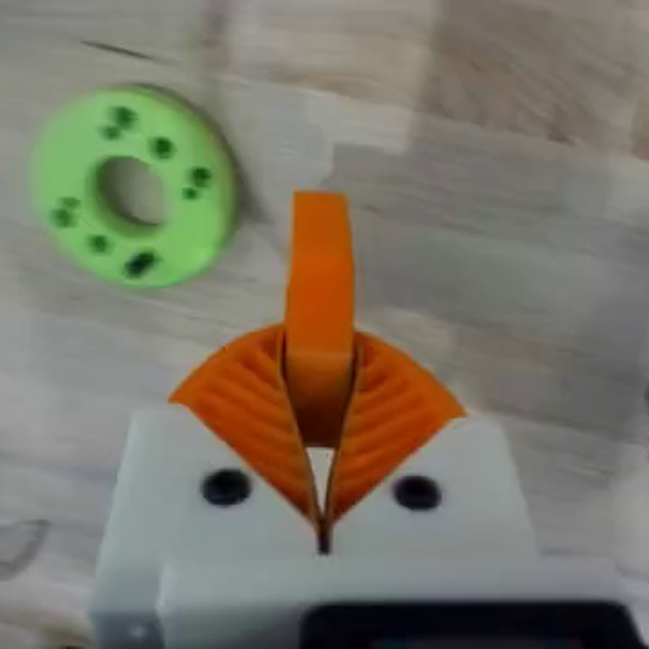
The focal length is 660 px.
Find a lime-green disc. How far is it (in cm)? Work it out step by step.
Location: (127, 123)
Opposite edges: (33, 186), (235, 186)
Span in the image = 235 − 33 = 202 px
Physical span ≈ 9.0 cm
Depth = focal length × physical span ÷ span in the image = 660 × 9.0 ÷ 202 = 29.4 cm
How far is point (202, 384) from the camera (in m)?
0.17
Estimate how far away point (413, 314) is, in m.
0.32
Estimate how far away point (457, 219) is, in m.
0.30
